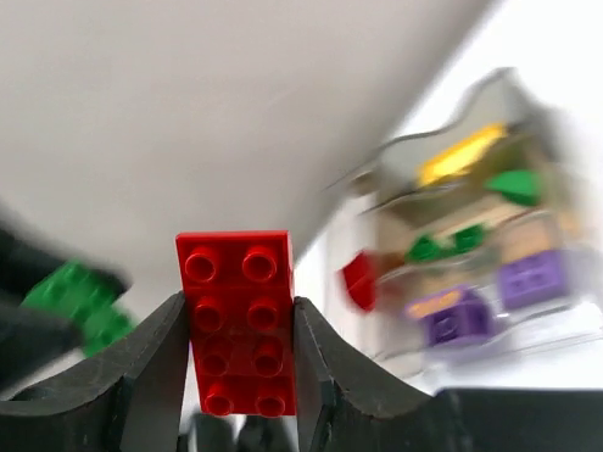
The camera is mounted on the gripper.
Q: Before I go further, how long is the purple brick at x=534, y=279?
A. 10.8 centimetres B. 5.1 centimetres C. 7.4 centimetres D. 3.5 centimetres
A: B
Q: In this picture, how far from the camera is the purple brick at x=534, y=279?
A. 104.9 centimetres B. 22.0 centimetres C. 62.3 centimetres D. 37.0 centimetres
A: D
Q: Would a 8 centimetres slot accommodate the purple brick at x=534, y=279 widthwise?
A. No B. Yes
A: B
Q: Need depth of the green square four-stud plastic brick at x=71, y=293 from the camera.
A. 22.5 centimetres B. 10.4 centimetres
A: A
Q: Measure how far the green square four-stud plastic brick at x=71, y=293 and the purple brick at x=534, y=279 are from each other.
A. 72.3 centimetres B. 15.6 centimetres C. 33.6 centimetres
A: C
